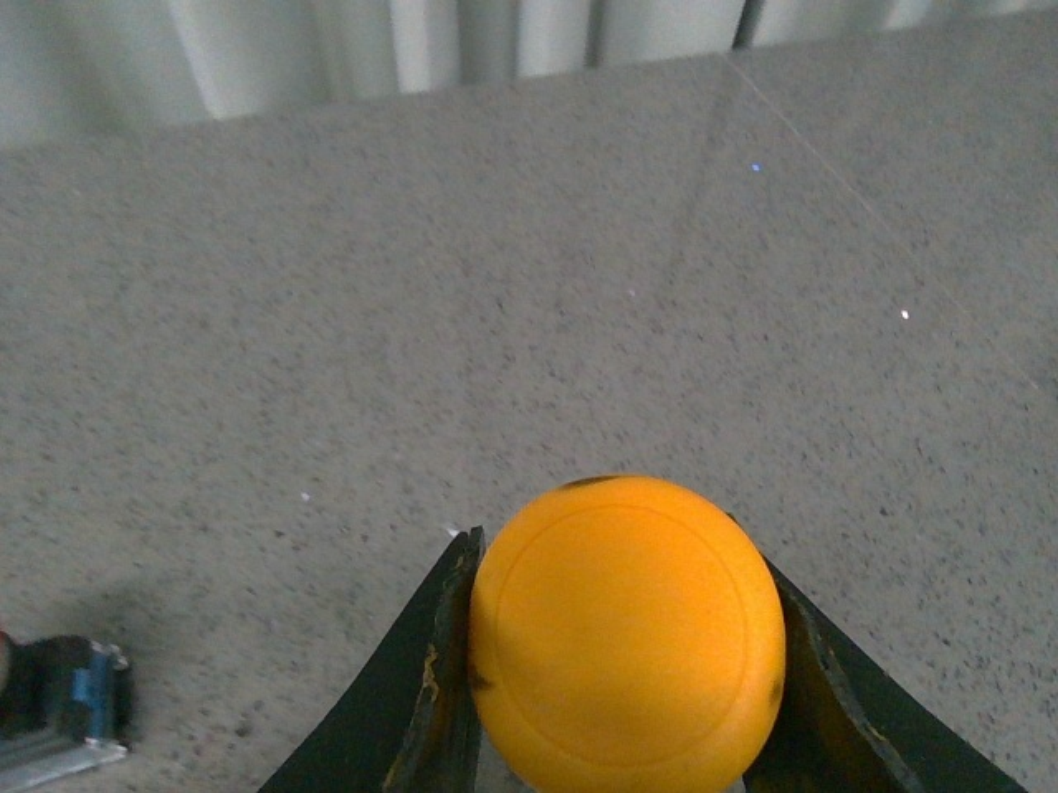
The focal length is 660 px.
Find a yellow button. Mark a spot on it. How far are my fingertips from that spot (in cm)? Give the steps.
Where the fingertips would meet: at (586, 545), depth ~ 10.2 cm
Yellow button: at (630, 640), depth ~ 7.4 cm
Forward = object depth - fingertip depth = 7.4 - 10.2 = -2.8 cm
Right of the fingertips ~ 0.3 cm
Down from the fingertips ~ 0.5 cm
Straight-line distance = sqrt(forward**2 + right**2 + down**2) = sqrt((-2.8)**2 + 0.3**2 + 0.5**2) = 2.9 cm
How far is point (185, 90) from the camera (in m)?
0.39
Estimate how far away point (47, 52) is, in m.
0.36
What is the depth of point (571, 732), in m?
0.07
